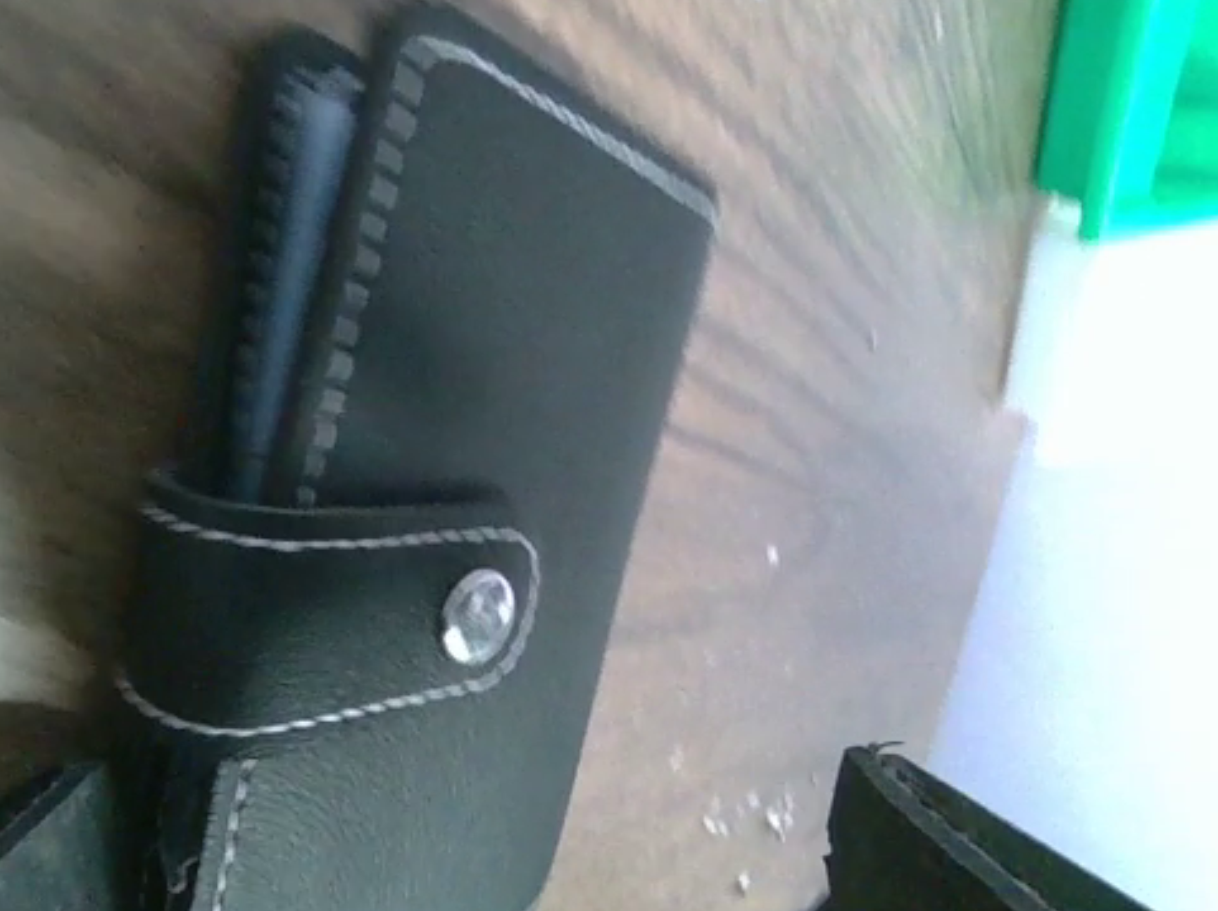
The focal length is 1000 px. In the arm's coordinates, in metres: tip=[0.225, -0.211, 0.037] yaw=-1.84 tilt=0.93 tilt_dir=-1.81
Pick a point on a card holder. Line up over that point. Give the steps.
Card holder: pixel (391, 517)
Going straight down, the gripper lands at: (369, 761)
Gap right in the picture ≈ 0.003 m
Gap up in the picture ≈ 0.028 m
Picture right, in the arm's axes = (cos(yaw), sin(yaw)) = (cos(-1.84), sin(-1.84)) = (-0.266, -0.964)
Picture up, in the arm's axes = (-sin(yaw), cos(yaw)) = (0.964, -0.266)
Move = gap right × picture right + gap up × picture up = 0.003 × (-0.266, -0.964) + 0.028 × (0.964, -0.266) = (0.026, -0.010) m
New position = tip + move = (0.225, -0.211) + (0.026, -0.010) = (0.251, -0.221) m
Distance to move = √(0.026² + (-0.010)²) = 0.028 m
Lined up before the move (within 0.02 m)? 0.028 ≥ 0.02, so no
